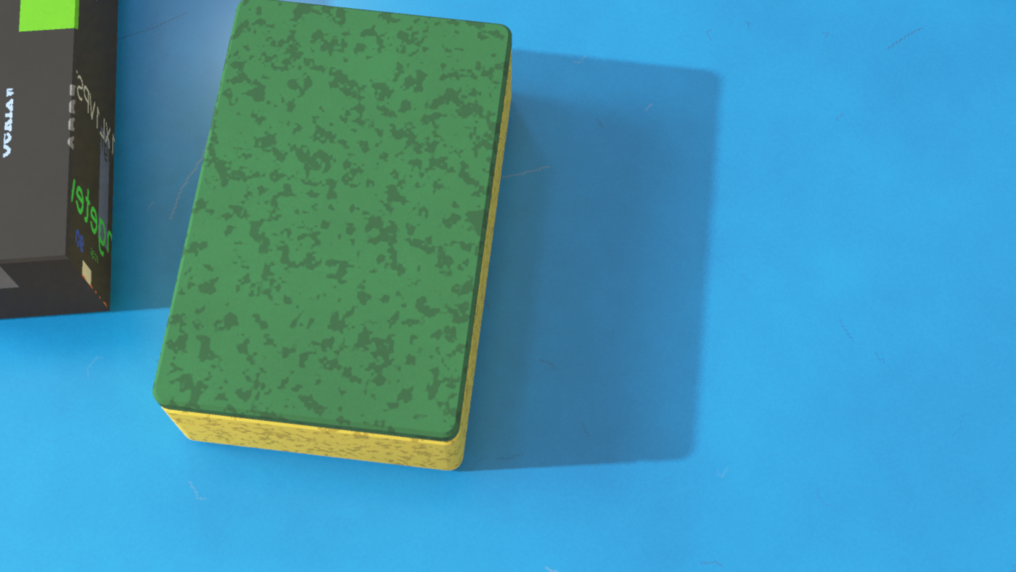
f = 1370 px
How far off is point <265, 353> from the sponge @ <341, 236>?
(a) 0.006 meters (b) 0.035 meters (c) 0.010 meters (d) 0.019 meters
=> b
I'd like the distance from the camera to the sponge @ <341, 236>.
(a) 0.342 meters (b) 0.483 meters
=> a
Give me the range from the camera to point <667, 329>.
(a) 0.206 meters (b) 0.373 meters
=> b
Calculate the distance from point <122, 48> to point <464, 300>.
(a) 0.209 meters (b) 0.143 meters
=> b
